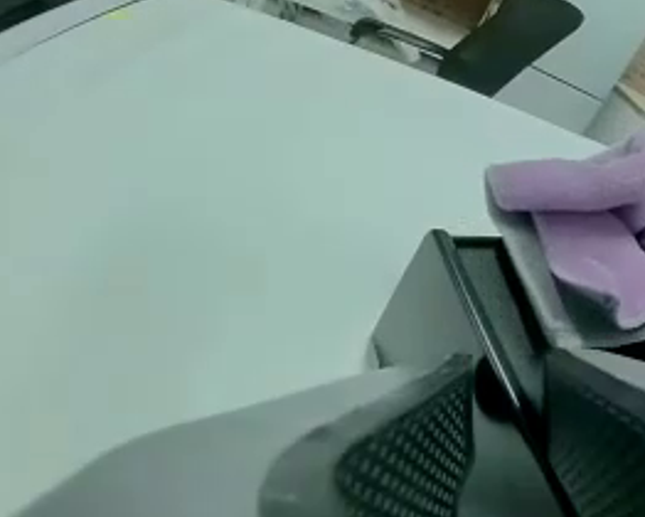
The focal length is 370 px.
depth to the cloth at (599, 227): 13.4 centimeters
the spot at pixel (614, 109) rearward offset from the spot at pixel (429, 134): 118.1 centimeters
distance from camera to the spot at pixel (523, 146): 40.9 centimeters
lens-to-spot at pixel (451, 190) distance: 31.5 centimeters
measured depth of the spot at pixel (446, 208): 29.8 centimeters
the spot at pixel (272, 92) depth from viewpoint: 35.2 centimeters
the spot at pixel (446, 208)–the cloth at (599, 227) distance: 16.9 centimeters
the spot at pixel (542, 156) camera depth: 40.6 centimeters
